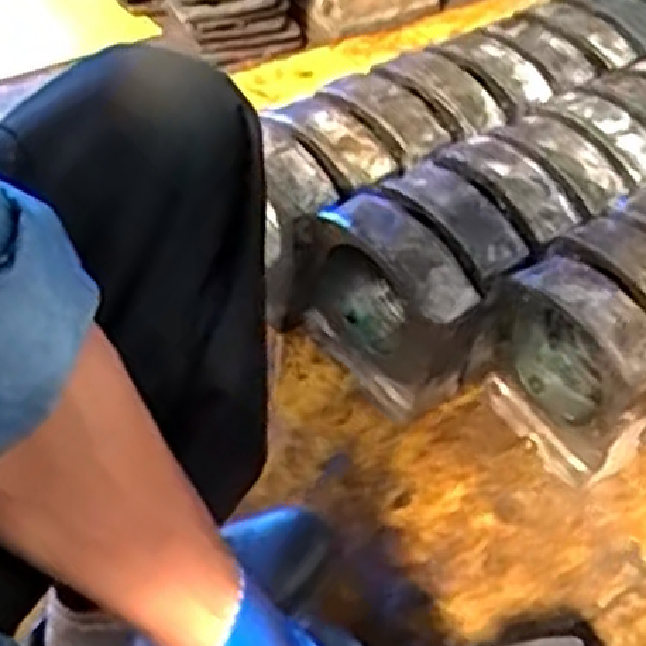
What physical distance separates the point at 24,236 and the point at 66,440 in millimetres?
94

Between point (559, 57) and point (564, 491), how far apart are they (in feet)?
1.565

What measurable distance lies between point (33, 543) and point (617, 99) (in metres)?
0.792

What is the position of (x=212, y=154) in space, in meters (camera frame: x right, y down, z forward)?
(-0.059, -0.091, 0.557)

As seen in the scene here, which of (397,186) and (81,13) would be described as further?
(81,13)

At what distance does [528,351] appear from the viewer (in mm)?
1026

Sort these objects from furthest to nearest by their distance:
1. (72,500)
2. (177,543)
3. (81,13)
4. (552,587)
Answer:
(81,13)
(552,587)
(177,543)
(72,500)

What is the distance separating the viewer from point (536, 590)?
3.035 feet

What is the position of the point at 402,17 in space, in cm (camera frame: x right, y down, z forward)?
(11.5, -44.1, 146.7)

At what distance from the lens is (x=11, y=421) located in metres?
0.427

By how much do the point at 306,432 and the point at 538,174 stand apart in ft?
1.115

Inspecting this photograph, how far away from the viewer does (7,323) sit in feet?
1.349

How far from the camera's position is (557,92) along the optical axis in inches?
43.07

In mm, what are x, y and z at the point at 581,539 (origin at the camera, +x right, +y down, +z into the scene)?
(241, 201, 950)

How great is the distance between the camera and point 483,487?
991 mm

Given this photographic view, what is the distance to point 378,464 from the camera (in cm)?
99.2

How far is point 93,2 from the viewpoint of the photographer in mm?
1631

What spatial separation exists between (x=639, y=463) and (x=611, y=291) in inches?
8.22

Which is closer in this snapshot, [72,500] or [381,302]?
[72,500]

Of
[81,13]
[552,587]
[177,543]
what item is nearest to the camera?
[177,543]

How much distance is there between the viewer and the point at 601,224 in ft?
3.159

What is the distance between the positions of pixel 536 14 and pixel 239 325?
737mm

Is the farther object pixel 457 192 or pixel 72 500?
pixel 457 192
